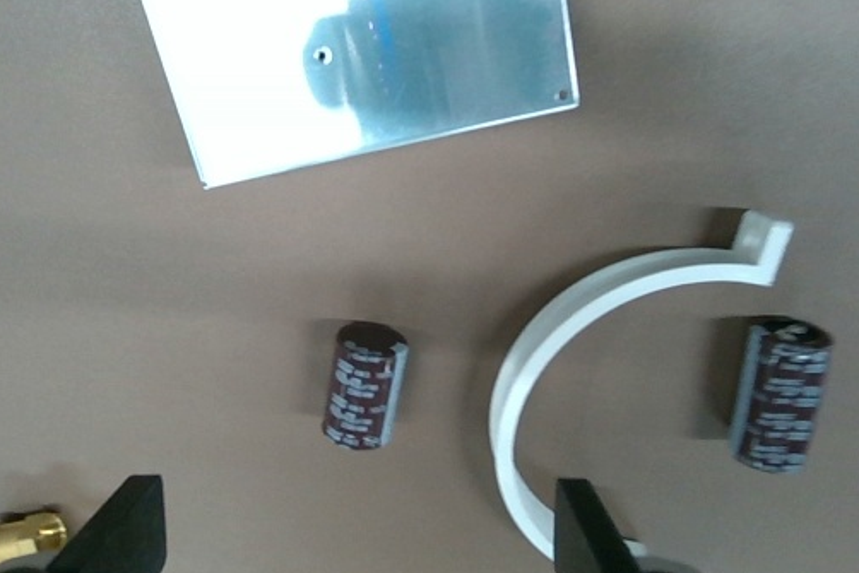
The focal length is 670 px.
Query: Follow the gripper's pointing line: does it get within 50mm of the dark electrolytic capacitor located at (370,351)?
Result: yes
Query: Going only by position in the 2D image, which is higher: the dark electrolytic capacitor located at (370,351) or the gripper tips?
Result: the dark electrolytic capacitor located at (370,351)
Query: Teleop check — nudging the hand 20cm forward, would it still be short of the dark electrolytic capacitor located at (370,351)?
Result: no
